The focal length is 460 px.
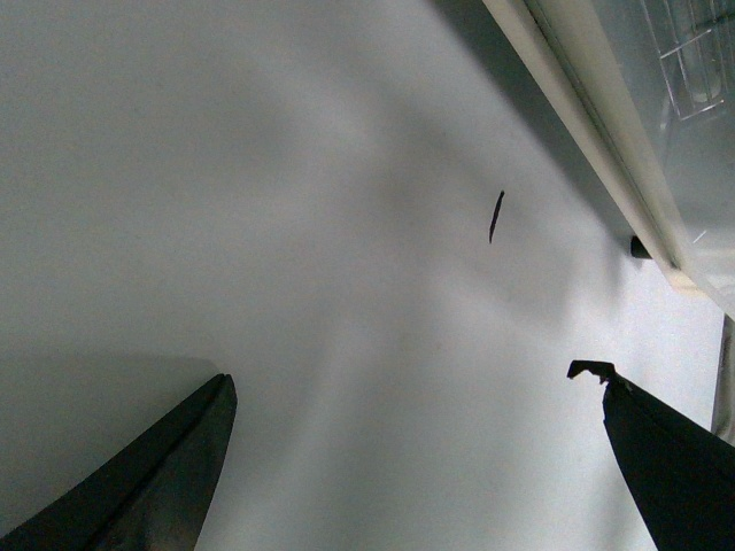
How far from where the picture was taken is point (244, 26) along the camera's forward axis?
9.8 cm

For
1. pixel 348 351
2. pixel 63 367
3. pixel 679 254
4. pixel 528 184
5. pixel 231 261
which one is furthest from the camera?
pixel 679 254

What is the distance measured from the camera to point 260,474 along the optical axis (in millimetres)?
105

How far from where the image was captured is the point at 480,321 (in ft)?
0.566

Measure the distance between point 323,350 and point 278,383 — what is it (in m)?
0.015

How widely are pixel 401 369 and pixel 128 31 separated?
107mm

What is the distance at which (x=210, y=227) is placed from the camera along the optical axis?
0.096m

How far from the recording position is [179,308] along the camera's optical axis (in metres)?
0.093

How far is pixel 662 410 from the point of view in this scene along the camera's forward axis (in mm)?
85

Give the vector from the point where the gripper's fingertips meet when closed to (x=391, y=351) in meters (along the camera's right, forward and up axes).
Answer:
(-0.002, 0.036, 0.001)

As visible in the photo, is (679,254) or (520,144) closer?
(520,144)

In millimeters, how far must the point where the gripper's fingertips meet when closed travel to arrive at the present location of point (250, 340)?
36

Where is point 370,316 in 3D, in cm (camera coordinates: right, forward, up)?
(0.1, 13.0, -1.0)

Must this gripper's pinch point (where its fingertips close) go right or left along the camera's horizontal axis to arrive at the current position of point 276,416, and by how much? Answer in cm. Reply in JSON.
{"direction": "left", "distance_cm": 3.0}

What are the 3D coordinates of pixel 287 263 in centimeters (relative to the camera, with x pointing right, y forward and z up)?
(-1.9, 11.0, 0.4)

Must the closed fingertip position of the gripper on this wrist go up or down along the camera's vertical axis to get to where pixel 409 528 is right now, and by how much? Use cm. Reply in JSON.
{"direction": "down", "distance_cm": 5.8}

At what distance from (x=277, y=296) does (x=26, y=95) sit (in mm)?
59

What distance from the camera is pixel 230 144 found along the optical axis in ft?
0.322

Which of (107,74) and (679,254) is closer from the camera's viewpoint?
(107,74)

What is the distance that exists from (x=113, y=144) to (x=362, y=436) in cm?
9.4

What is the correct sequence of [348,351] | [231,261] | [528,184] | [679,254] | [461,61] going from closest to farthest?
[231,261], [348,351], [461,61], [528,184], [679,254]

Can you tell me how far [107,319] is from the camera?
0.275ft

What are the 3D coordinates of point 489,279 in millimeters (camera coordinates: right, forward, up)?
(47, 176, 1)

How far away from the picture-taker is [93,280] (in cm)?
8.2

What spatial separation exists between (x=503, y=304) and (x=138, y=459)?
0.482 feet

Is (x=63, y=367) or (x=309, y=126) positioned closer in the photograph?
(x=63, y=367)
